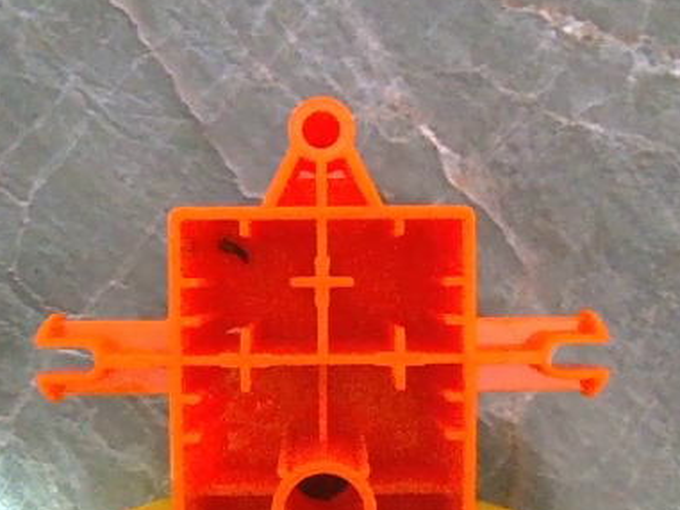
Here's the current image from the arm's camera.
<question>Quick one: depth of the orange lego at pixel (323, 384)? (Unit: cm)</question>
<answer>In camera coordinates, the orange lego at pixel (323, 384) has a depth of 7.7 centimetres.</answer>
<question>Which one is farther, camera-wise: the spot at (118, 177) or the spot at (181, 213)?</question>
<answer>Depth comparison of the spot at (118, 177) and the spot at (181, 213): the farther is the spot at (118, 177).</answer>
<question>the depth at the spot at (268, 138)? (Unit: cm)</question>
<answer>Seen from the camera, the spot at (268, 138) lies at a depth of 9.6 centimetres.</answer>
